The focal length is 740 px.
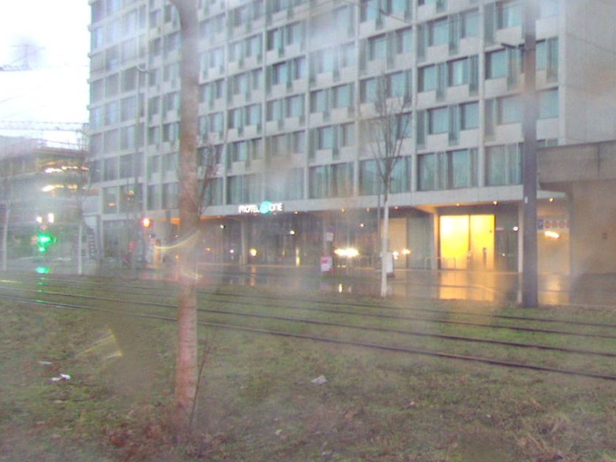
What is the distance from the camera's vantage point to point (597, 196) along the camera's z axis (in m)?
40.0

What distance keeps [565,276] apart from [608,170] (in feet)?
28.4

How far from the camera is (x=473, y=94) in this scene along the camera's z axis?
144ft

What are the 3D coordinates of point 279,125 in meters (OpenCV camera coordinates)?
(-2.07, -8.15, 60.43)

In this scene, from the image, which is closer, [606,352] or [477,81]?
[606,352]

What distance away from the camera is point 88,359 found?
971 cm

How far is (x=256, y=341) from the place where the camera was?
1095cm

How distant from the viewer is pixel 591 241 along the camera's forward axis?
39.8 metres

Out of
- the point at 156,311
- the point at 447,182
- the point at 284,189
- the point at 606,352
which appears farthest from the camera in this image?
the point at 284,189

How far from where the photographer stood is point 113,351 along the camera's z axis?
10.8 m

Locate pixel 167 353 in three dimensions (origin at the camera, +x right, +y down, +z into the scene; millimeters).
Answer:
(-1789, 1565, 10329)

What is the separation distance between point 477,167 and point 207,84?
109 feet

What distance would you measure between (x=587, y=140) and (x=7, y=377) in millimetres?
37289

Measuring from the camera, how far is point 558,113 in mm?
38950

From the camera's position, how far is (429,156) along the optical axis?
4754cm

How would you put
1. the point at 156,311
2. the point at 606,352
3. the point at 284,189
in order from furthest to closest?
the point at 284,189 → the point at 156,311 → the point at 606,352

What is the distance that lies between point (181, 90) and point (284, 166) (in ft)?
59.1

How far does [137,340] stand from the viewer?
38.6 ft

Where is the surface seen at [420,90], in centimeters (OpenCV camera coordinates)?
(741, -904, 4828)

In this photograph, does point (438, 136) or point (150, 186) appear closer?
point (438, 136)

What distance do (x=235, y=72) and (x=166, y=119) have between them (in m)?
12.4

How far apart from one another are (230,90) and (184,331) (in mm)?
55192
